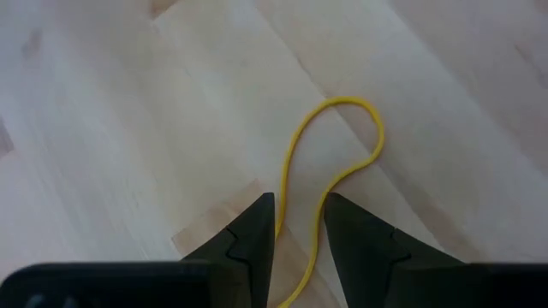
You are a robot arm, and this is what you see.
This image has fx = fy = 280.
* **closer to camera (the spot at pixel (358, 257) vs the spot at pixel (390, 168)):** the spot at pixel (358, 257)
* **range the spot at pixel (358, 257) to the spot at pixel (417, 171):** 2.0 in
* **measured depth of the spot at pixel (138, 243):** 4.6 in
